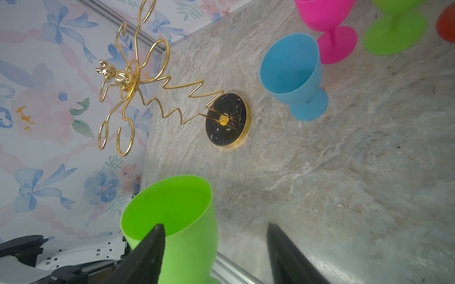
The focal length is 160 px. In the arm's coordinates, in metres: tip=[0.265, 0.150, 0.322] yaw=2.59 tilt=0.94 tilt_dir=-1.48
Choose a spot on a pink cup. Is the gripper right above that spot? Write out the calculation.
Pink cup: pixel (323, 14)
Going straight down, the gripper lands at: (307, 196)
Offset right in the image ≈ 0.076 m
Offset up in the image ≈ 0.255 m
Image right, in the arm's axes = (cos(yaw), sin(yaw)) = (cos(2.59), sin(2.59)) = (-0.852, 0.524)
Image up, in the arm's axes = (-sin(yaw), cos(yaw)) = (-0.524, -0.852)
Move = offset right × image right + offset up × image up = 0.076 × (-0.852, 0.524) + 0.255 × (-0.524, -0.852) = (-0.198, -0.177) m
Target = tip + move = (0.265, 0.150) + (-0.198, -0.177) = (0.067, -0.027) m
Length of the move = √((-0.198)² + (-0.177)²) = 0.266 m
Lined up (within 0.02 m)? 0.266 ≥ 0.02, so no
